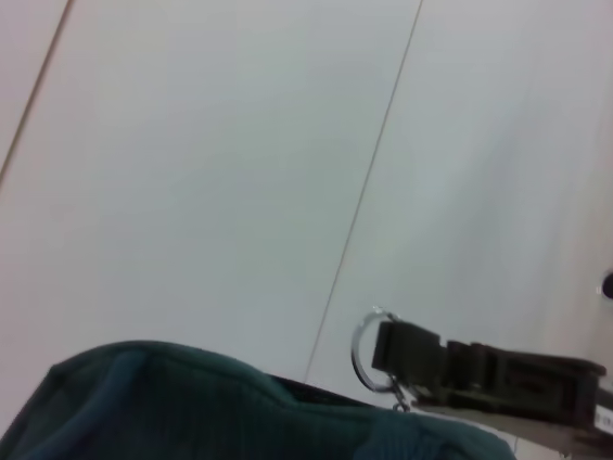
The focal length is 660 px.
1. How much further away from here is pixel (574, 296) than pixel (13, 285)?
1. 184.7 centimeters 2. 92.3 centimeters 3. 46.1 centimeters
2
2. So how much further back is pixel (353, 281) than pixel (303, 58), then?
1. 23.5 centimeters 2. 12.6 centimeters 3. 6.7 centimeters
2
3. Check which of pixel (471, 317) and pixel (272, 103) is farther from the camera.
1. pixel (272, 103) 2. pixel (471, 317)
2
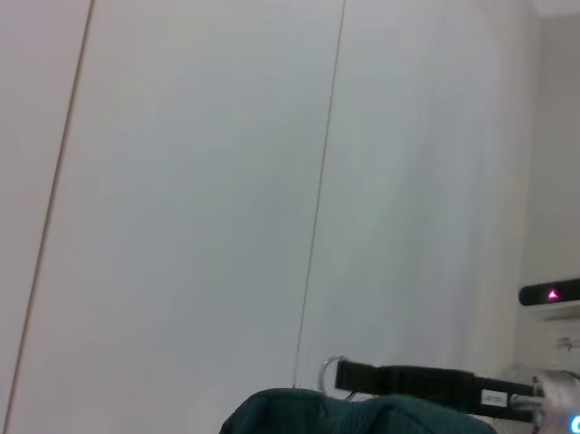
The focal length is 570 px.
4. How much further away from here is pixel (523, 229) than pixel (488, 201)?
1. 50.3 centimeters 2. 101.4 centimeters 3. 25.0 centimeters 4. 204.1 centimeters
3
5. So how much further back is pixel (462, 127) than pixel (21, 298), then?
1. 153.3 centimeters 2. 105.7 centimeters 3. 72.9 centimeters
3
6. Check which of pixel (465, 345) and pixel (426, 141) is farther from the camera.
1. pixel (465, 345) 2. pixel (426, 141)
1
